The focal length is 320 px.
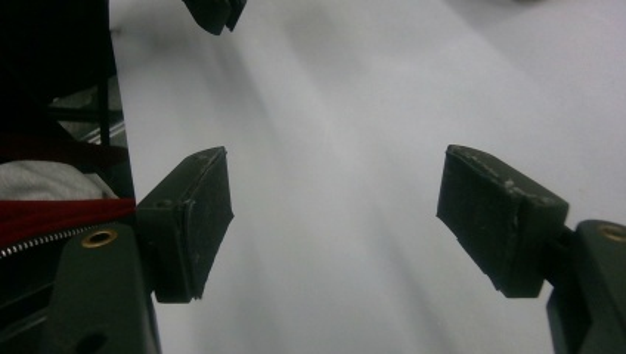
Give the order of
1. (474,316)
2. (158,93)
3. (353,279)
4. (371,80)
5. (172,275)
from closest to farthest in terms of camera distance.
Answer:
(172,275) < (474,316) < (353,279) < (371,80) < (158,93)

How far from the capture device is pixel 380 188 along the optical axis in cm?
18.2

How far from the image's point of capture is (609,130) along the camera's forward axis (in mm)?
162

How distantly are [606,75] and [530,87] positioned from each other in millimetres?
36

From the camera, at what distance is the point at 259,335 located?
6.47 inches

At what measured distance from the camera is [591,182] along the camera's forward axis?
15.4 cm

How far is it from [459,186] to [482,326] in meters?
0.09

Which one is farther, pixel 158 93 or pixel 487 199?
pixel 158 93

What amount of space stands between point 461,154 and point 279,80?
0.18 metres

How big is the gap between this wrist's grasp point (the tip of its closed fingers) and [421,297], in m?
0.08

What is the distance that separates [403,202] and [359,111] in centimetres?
6.9

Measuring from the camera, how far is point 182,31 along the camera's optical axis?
30.3cm

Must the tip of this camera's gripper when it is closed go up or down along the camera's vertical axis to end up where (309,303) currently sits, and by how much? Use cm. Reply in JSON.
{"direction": "down", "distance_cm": 5.9}

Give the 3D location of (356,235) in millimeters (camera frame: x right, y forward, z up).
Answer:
(24, 174, -32)

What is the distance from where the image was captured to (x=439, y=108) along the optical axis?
0.19 m

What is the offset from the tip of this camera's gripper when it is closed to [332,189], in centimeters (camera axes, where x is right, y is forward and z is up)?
(0.3, 7.7, -0.1)

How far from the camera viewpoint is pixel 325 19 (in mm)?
256

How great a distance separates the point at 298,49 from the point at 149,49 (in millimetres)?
155

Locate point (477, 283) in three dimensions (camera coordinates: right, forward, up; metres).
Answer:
(0.077, 0.148, -0.050)

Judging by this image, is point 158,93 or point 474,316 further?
point 158,93

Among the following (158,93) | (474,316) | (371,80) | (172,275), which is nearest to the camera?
(172,275)

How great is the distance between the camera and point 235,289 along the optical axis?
0.587 feet

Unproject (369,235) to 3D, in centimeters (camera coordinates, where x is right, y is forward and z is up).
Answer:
(3.1, 17.2, -3.1)

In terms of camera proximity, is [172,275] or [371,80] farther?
[371,80]

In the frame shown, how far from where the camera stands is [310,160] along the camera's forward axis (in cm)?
20.3

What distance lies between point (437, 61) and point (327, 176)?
0.349ft

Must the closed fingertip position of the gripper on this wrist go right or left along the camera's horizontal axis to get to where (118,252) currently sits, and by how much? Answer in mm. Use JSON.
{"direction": "left", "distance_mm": 47}
